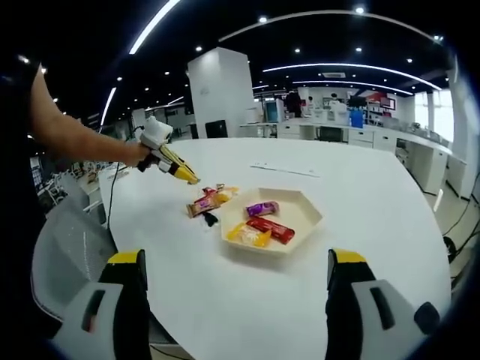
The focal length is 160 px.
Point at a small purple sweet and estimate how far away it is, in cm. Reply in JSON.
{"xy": [267, 208], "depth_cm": 34.6}
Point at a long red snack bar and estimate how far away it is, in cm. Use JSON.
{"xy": [282, 232], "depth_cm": 27.4}
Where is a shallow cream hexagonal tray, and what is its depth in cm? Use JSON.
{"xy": [298, 215], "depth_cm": 33.0}
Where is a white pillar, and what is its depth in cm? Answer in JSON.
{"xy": [219, 74], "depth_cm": 260.5}
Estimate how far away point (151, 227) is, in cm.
36.0
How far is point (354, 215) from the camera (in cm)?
29.1
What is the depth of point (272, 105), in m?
2.303
